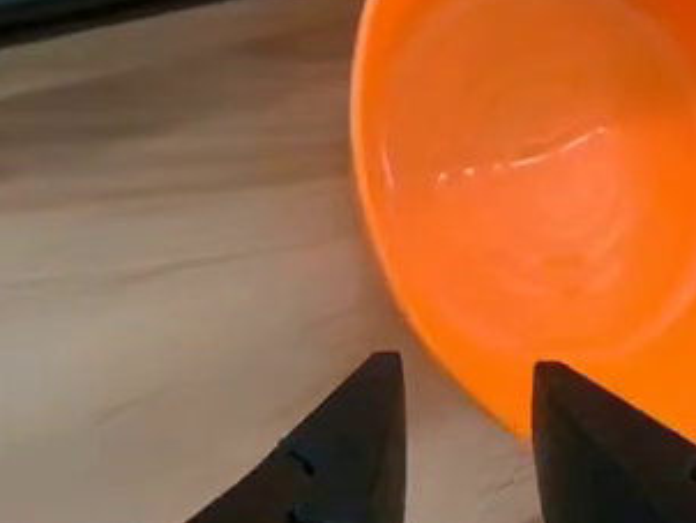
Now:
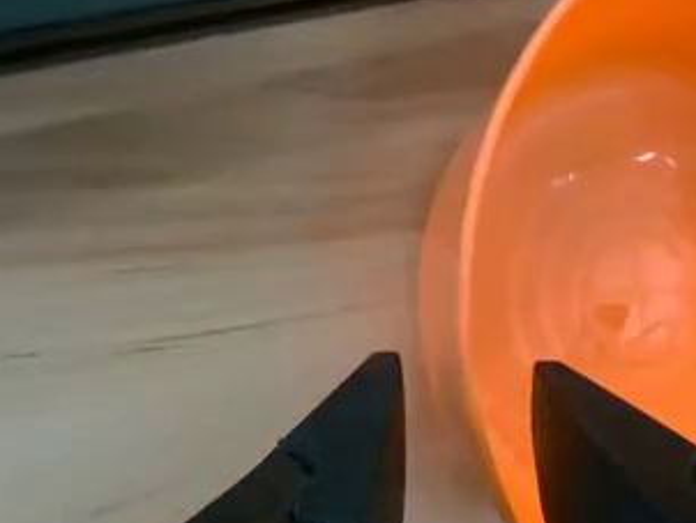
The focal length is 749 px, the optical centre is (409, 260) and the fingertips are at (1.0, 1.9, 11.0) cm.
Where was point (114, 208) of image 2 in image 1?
[98, 159]
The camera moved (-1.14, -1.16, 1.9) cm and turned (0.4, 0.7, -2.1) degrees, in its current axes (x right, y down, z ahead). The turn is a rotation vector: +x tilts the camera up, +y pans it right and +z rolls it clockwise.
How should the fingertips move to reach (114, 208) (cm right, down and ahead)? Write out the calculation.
Match in image 1: (98, 159)
Lens distortion: small
Corrected for the turn = (98, 159) rotated by (-0.4, -0.7, 2.1) degrees = (91, 152)
Shift in y = 152 − 208 = -56 px
Pixels from centre = 152 − 260 = -108 px
Depth = (focal length × move down − pixels from centre × move ahead) / shift = (749 × (-1.16) − (-108) × 1.9) / (-56) = (-868.84 − (-205.2)) / (-56) = -663.64 / (-56) = 11.9 cm
Right of the camera = (x − centre x) × depth / focal length = (114 − 409) × 11.9 / 749 = -4.7 cm
Down from the camera = (y − centre y) × depth / focal length = (208 − 260) × 11.9 / 749 = -0.8 cm
Offset = (right, down, depth) − fingertips = (-4.7, -0.8, 11.9) − (1.0, 1.9, 11.0) = (-5.7, -2.7, 0.9) cm
Between the fingers? no
